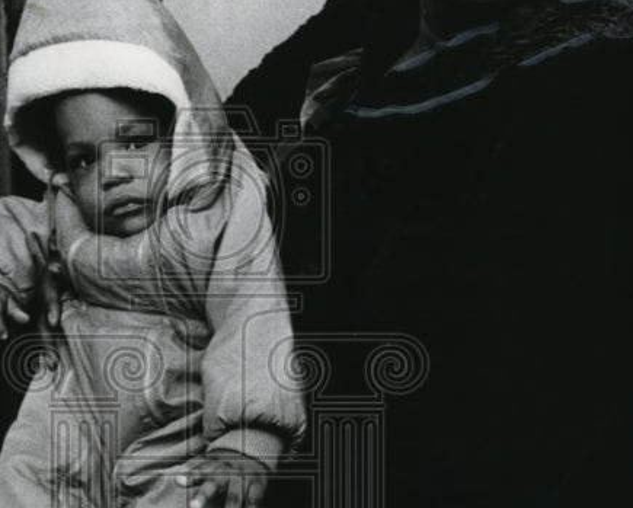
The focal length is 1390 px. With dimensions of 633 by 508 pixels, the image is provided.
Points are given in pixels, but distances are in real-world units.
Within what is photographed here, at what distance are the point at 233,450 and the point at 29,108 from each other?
0.33 metres

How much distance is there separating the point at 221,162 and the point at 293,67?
0.38 feet

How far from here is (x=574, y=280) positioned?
3.63 ft

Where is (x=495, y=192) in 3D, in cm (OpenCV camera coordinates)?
(14, -5, 110)

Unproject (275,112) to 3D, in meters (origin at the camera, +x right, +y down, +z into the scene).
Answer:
(-0.03, -0.12, 1.18)

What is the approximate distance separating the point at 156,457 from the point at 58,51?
0.34 meters

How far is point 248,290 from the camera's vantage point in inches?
44.7

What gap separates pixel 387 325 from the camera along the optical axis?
3.76 feet

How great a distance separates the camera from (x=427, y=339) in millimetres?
1141

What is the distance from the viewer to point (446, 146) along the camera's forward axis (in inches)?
44.0

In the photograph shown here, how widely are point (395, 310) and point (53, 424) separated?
30 cm

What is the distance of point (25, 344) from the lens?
1.17 meters

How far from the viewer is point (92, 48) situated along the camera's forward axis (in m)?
1.10

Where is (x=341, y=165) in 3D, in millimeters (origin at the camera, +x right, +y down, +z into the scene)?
(20, -74, 1157)

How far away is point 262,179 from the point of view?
116 cm

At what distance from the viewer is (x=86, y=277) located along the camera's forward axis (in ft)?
3.74

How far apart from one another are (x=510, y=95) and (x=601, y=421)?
28 centimetres

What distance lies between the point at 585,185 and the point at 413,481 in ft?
0.92
